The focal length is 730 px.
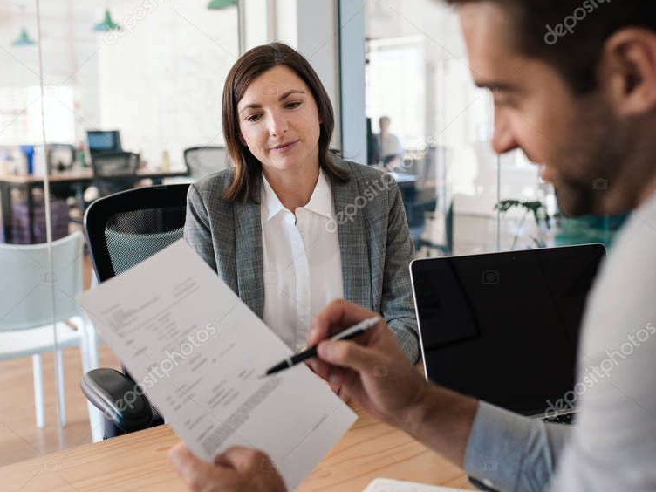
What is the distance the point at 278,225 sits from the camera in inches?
75.7

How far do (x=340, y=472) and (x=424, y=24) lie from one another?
2.50 metres

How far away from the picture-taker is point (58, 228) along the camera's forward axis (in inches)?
121

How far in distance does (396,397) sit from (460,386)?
0.96 ft

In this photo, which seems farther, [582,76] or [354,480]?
[354,480]

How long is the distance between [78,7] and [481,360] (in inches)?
96.9

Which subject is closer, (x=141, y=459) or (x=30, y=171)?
(x=141, y=459)

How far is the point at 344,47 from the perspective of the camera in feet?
11.0

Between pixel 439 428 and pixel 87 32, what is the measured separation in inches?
103

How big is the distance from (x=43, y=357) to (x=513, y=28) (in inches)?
121

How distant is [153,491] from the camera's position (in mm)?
1088

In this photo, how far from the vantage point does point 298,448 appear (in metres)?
0.82

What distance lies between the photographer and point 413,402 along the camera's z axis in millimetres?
959

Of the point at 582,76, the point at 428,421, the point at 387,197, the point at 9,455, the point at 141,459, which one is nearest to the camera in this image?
the point at 582,76

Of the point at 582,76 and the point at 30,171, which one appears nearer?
the point at 582,76

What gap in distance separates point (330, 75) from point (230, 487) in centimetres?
282

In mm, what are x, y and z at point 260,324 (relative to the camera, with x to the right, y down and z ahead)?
(-78, 90, 846)

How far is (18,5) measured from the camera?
2.80m

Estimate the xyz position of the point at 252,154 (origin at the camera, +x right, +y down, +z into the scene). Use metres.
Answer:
(-0.21, -0.25, 1.99)

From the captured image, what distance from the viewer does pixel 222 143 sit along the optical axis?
352 cm

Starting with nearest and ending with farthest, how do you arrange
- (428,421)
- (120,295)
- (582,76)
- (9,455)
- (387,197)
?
(582,76), (120,295), (428,421), (387,197), (9,455)

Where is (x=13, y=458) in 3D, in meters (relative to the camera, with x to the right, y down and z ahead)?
(-1.25, 0.84, 2.92)

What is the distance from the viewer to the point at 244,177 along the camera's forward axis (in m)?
1.92
